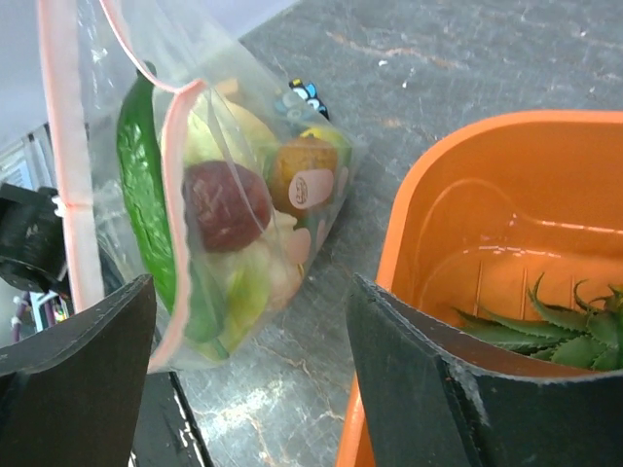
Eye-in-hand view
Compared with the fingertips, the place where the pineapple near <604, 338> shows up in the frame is lower.
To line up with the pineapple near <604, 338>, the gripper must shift right.
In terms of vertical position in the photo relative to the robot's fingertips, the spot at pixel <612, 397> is further down.
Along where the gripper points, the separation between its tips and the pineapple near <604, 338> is 26 mm.
